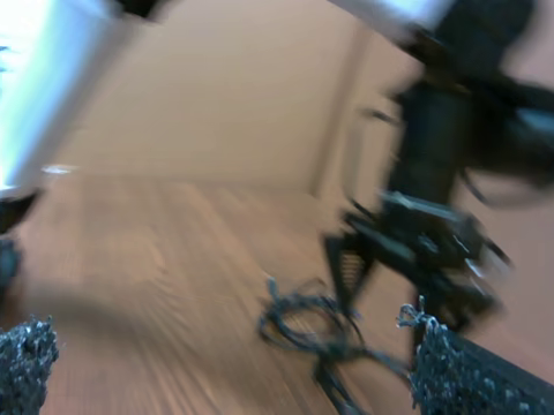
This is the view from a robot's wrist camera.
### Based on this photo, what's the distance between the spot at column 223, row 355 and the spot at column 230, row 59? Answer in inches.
About 29 in.

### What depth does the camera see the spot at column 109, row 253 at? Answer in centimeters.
Roughly 55 cm from the viewpoint.

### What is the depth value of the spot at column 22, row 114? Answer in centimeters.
Roughly 28 cm.

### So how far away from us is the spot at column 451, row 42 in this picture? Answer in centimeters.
Somewhere near 25 cm.

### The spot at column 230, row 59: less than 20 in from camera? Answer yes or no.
no

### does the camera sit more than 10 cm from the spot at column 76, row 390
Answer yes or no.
yes

